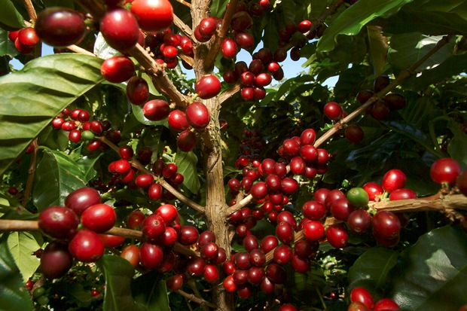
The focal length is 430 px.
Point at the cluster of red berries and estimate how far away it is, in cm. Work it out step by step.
Position in the image: (71, 233)
Edge pixels: (45, 276), (99, 193)
Apparent span = √((99 - 45)² + (276 - 193)²) = 99 px
Actual span ≈ 3.7 cm
Depth = focal length × actual span / apparent span = 430 × 3.7 / 99 = 16.1 cm
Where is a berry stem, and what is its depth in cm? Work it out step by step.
Position in the image: (161, 181)
Edge pixels: (96, 137), (203, 211)
Apparent span = √((203 - 96)² + (211 - 137)²) = 130 px
Actual span ≈ 8.2 cm
Depth = focal length × actual span / apparent span = 430 × 8.2 / 130 = 27.1 cm
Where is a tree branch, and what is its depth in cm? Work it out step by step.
Position in the image: (382, 92)
Edge pixels: (314, 144), (448, 39)
Apparent span = √((448 - 314)² + (144 - 39)²) = 170 px
Actual span ≈ 9.4 cm
Depth = focal length × actual span / apparent span = 430 × 9.4 / 170 = 23.8 cm
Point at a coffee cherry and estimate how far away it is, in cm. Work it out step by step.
Position in the image: (60, 26)
Edge pixels: (35, 23), (85, 30)
Apparent span = √((85 - 35)² + (30 - 23)²) = 50 px
Actual span ≈ 1.7 cm
Depth = focal length × actual span / apparent span = 430 × 1.7 / 50 = 14.6 cm
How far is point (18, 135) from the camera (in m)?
0.182
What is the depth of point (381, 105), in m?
0.243
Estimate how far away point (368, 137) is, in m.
0.299
